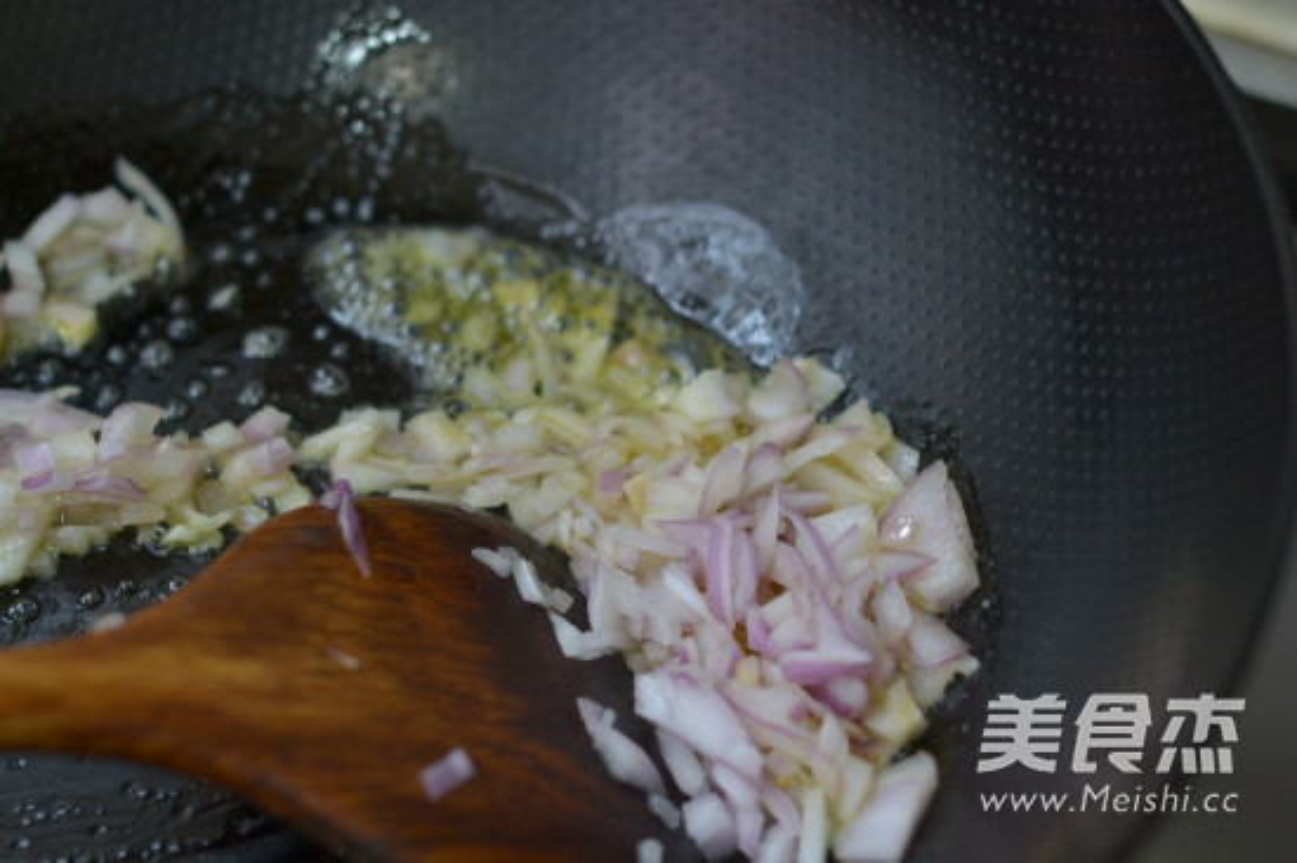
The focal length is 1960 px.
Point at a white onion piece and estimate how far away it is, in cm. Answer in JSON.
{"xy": [932, 538], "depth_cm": 25.7}
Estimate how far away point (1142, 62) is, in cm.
25.4
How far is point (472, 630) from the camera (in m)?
0.238
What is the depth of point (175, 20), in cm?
30.4
